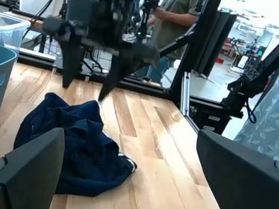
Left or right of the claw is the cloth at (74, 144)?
The cloth at (74, 144)? left.
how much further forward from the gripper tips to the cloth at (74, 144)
About 8.7 inches, forward only.
